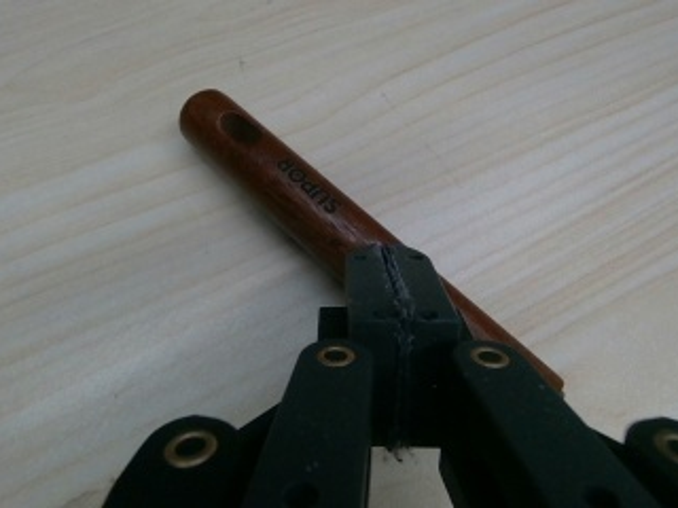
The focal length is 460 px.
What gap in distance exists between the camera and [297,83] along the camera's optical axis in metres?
0.159

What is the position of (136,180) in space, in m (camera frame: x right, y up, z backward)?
(-0.062, 0.022, -0.141)

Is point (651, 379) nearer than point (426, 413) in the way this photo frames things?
No

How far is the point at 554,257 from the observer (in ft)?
0.445

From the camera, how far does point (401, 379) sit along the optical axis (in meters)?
0.077

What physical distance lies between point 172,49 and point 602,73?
0.513ft

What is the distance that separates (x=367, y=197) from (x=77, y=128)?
0.097 meters

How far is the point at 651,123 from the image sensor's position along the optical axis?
15.8 centimetres

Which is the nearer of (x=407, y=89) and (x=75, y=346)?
(x=75, y=346)

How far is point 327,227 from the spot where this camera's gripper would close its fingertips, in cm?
2.2

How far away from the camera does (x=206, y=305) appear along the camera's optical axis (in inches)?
4.97

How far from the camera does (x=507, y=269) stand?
0.134 m

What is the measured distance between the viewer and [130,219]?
13.6 centimetres

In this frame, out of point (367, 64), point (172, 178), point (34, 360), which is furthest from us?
point (367, 64)

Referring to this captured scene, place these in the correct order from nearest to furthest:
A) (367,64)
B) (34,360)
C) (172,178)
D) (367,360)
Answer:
(367,360) < (34,360) < (172,178) < (367,64)

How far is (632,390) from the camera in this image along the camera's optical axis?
0.395 ft

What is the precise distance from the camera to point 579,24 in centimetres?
17.7

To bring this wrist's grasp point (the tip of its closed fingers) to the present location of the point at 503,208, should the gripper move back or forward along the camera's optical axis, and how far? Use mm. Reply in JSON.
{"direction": "forward", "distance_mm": 29}

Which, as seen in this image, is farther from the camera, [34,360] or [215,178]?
[215,178]

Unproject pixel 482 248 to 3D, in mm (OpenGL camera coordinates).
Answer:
(42, 2, -136)

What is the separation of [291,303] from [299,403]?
0.067 metres

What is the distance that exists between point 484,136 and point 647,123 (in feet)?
0.195

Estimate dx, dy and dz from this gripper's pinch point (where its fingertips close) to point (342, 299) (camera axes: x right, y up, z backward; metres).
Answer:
(-0.010, -0.005, -0.015)

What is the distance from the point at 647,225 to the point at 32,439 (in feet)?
0.594

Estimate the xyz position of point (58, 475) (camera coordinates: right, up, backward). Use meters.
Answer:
(-0.066, -0.052, -0.108)

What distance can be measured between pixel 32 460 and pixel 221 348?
5.0 cm

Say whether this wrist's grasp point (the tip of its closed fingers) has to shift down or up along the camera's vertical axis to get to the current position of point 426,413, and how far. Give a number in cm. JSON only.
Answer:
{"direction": "down", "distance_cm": 2.0}
